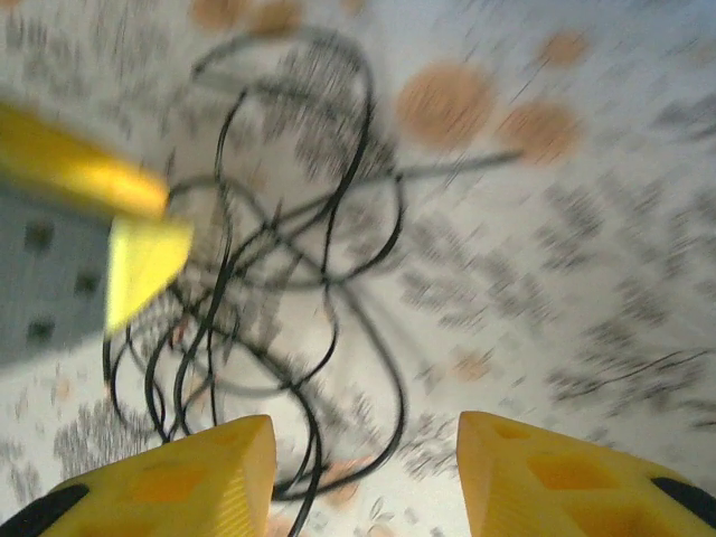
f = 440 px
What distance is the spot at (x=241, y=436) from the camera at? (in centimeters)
7.8 centimeters.
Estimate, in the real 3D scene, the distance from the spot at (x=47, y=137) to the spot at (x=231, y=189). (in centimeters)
7.8 centimeters.
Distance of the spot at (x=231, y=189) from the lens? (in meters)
0.213 meters.
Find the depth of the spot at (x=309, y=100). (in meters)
0.211 meters.
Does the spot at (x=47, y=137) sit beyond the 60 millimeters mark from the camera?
Yes.
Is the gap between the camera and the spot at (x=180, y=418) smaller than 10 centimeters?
No.
